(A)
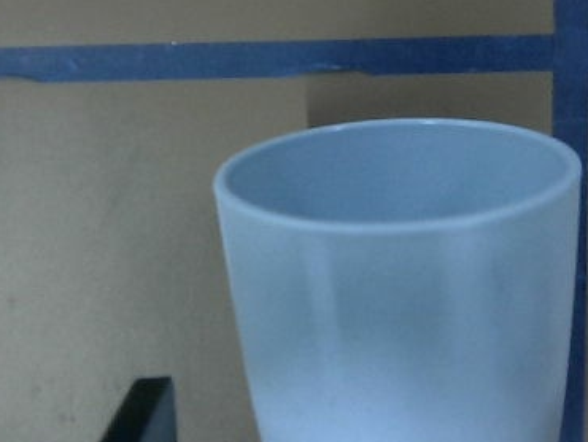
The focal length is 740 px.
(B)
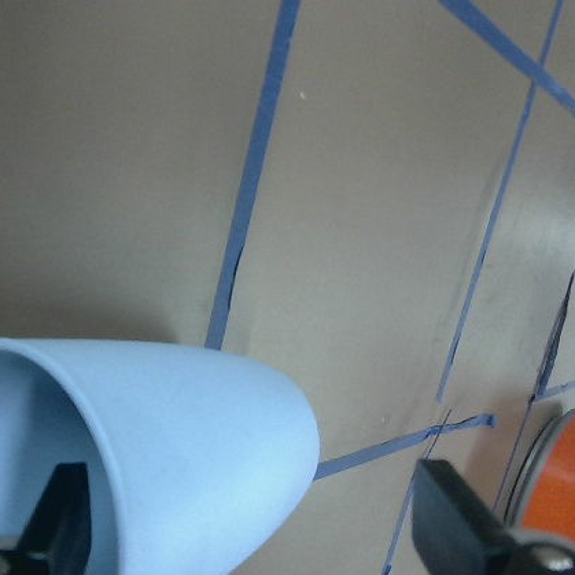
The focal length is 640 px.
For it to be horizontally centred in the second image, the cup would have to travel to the right.
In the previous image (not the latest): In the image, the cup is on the right.
